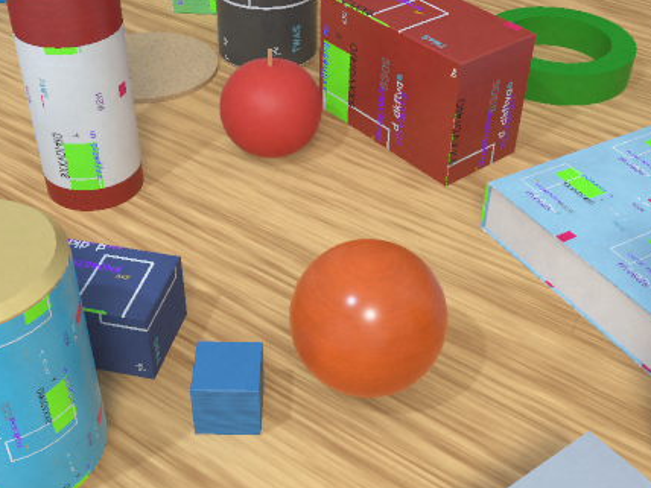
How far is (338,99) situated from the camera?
590 millimetres

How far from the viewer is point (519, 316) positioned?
0.452 meters

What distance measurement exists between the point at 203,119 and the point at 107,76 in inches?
5.13

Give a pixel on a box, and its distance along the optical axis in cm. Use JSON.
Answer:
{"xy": [423, 72], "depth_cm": 51.4}

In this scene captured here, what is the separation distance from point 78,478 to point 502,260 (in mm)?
251

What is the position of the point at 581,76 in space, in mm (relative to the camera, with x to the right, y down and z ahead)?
(175, -114, 605)

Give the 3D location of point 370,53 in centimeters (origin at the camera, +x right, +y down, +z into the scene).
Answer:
(2.8, -11.7, 54.5)

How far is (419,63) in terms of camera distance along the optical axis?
0.514m

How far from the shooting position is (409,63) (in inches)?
20.47

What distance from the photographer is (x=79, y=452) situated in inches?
13.87

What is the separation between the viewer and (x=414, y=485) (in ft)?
1.215

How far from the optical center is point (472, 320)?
449 mm

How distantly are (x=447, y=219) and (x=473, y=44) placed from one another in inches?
3.96

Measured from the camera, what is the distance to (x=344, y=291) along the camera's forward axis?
0.366m
